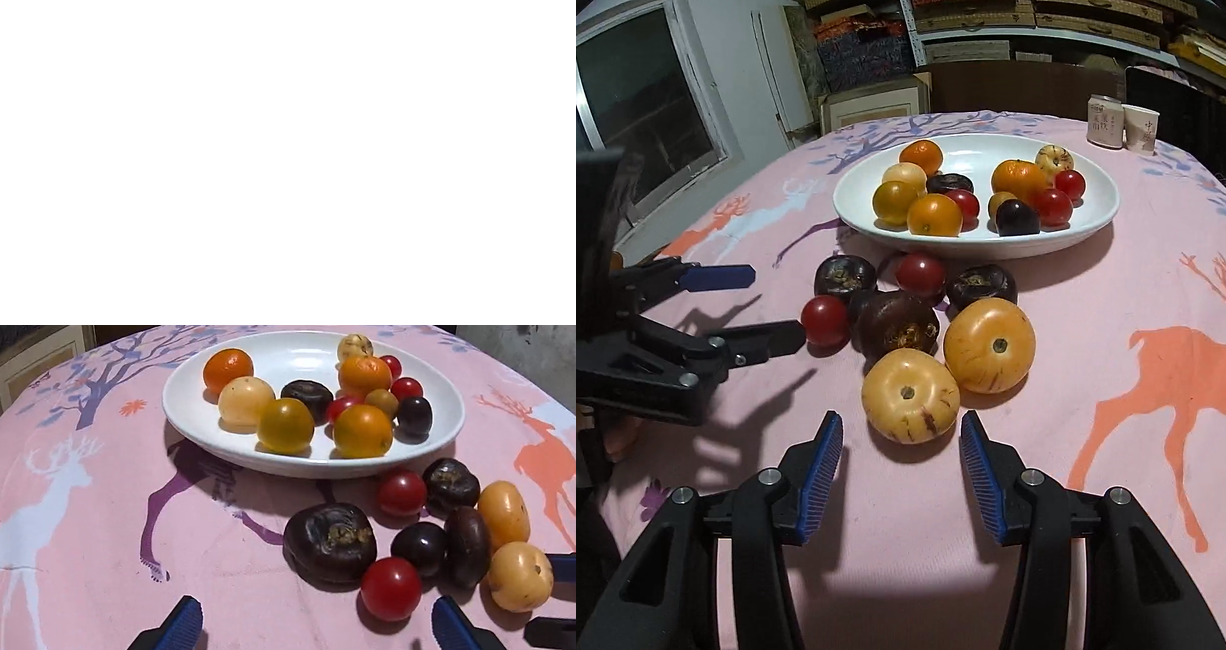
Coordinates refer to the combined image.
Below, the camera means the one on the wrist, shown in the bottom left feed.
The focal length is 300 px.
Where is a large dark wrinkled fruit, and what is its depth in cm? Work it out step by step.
Position in the image: (329, 542)
Edges: (283, 542), (376, 544)
Size in the image = sqrt((376 - 283)^2 + (544 - 542)^2) = 93 px
Physical size ≈ 4.6 cm
Distance from the camera = focal length * physical size / size in the image = 300 * 4.6 / 93 = 14.8 cm
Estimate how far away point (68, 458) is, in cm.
20.4
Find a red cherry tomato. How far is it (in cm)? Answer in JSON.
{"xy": [390, 588], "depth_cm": 12.2}
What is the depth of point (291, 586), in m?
0.147
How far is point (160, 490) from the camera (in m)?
0.182
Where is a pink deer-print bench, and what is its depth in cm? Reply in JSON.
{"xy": [77, 636], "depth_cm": 11.1}
